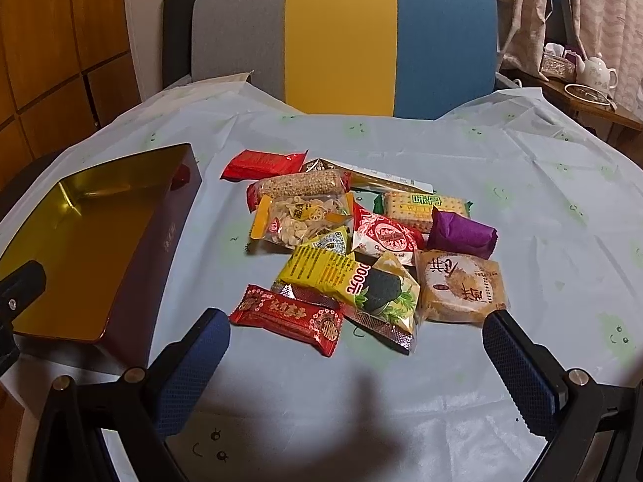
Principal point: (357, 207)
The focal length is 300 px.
Question: quick one: x, y, z of the teapot from the camera in centimeters? axes x forward, y left, z up.
Answer: [79.3, -91.9, 57.8]

